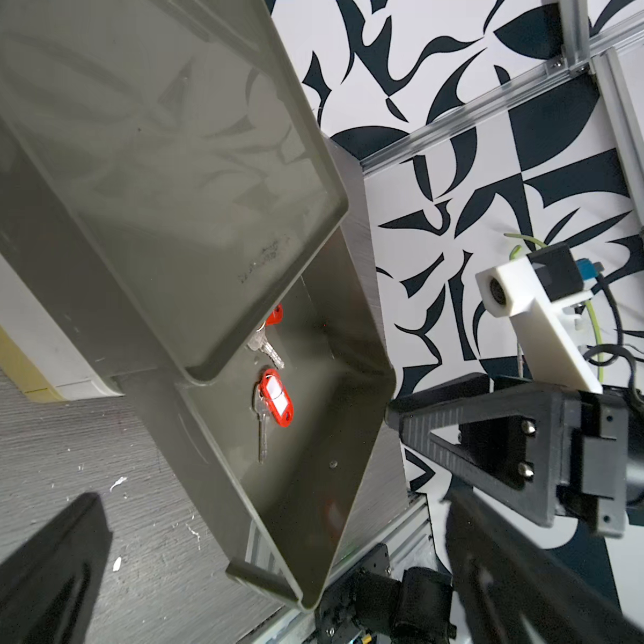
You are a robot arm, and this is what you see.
Query: Distance the end effector must still advance to draw level with the red tag seen at x=272, y=392 (inches)? Just the number.
Result: 6.0
